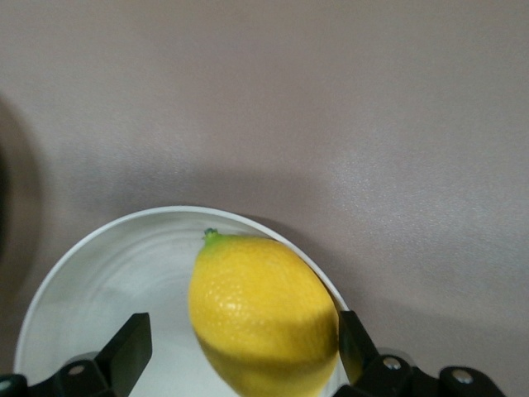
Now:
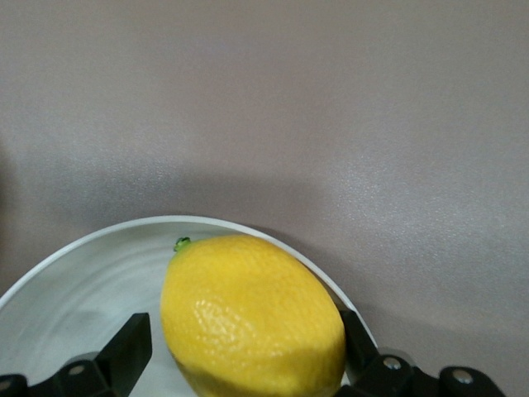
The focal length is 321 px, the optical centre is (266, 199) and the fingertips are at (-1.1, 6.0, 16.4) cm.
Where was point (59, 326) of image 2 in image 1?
[93, 299]
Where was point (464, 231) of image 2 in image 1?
[445, 221]
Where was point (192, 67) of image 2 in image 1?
[204, 73]
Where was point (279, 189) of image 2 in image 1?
[281, 183]
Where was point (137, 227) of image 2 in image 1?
[156, 214]
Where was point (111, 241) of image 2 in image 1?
[137, 226]
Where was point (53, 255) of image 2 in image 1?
[85, 238]
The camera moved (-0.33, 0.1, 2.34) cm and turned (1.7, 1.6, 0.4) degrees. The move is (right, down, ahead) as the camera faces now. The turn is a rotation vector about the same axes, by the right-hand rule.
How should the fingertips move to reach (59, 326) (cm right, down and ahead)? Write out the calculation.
Match in image 1: (93, 299)
Lens distortion: small
Corrected for the turn = (93, 299) rotated by (-1.7, -1.6, -0.4) degrees = (80, 312)
Disparity in x = 80 - 59 = 21 px
Pixels from centre = 80 - 266 = -186 px
Depth = (focal length * move right - pixels from centre * move ahead) / disparity = (321 * (-0.33) - (-186) * 2.34) / 21 = (-105.93 - (-435.24)) / 21 = 329.31 / 21 = 15.7 cm
Right of the camera ~ -10.3 cm
Down from the camera ~ 6.3 cm
Offset = (right, down, depth) - fingertips = (-10.3, 6.3, 15.7) - (-1.1, 6.0, 16.4) = (-9.2, 0.3, -0.7) cm
Between the fingers? no
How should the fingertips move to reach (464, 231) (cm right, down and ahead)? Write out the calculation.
Match in image 1: (445, 221)
Lens distortion: small
Corrected for the turn = (445, 221) rotated by (-1.7, -1.6, -0.4) degrees = (434, 229)
Disparity in x = 434 - 464 = -30 px
Pixels from centre = 434 - 266 = 168 px
Depth = (focal length * move right - pixels from centre * move ahead) / disparity = (321 * (-0.33) - 168 * 2.34) / (-30) = (-105.93 - 393.12) / (-30) = -499.05 / (-30) = 16.6 cm
Right of the camera ~ 10.4 cm
Down from the camera ~ 1.7 cm
Offset = (right, down, depth) - fingertips = (10.4, 1.7, 16.6) - (-1.1, 6.0, 16.4) = (11.5, -4.3, 0.2) cm
Between the fingers? no
